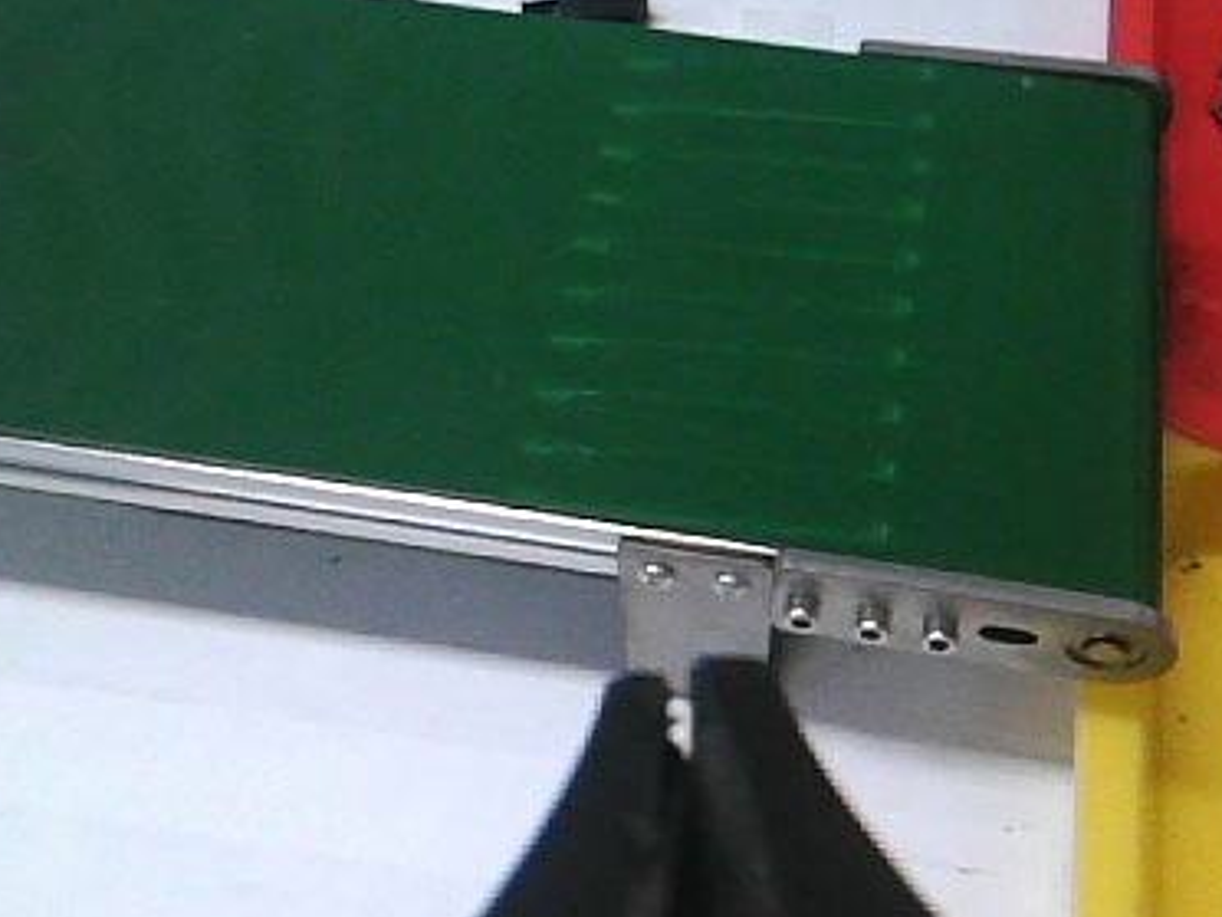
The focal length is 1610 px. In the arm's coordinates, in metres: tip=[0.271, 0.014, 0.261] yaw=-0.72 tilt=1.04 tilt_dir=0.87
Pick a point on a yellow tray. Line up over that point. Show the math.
Yellow tray: pixel (1203, 892)
Where the gripper would land: below the image
Error right in the image ≈ 0.101 m
Error up in the image ≈ 0.083 m
Image right, in the arm's axes = (cos(yaw), sin(yaw)) = (cos(-0.72), sin(-0.72)) = (0.752, -0.659)
Image up, in the arm's axes = (-sin(yaw), cos(yaw)) = (0.659, 0.752)
Move = error right * image right + error up * image up = 0.101 * (0.752, -0.659) + 0.083 * (0.659, 0.752) = (0.131, -0.004) m
Goal = tip + move = (0.271, 0.014) + (0.131, -0.004) = (0.402, 0.010) m
Distance to move = sqrt(0.131^2 + (-0.004)^2) = 0.131 m
Lined up to begin with (within 0.02 m)? 0.131 >= 0.02, so no
